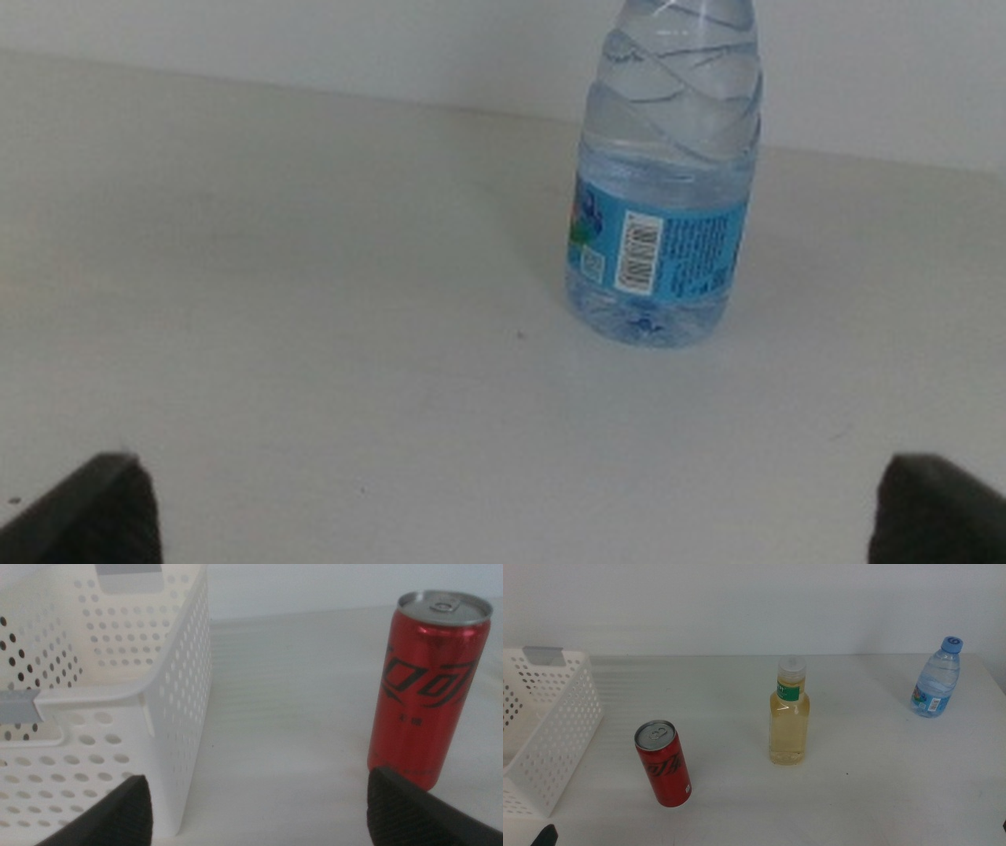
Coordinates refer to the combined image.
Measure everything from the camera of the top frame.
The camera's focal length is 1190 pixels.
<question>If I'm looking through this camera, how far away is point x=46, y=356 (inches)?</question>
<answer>16.7</answer>
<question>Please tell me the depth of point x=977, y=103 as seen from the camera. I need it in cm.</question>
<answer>63.1</answer>
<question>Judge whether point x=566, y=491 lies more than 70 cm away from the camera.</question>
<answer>nope</answer>
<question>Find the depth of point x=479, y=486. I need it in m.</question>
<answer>0.388</answer>
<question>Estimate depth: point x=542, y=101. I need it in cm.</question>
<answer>65.5</answer>
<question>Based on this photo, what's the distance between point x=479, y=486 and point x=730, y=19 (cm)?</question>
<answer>17.6</answer>
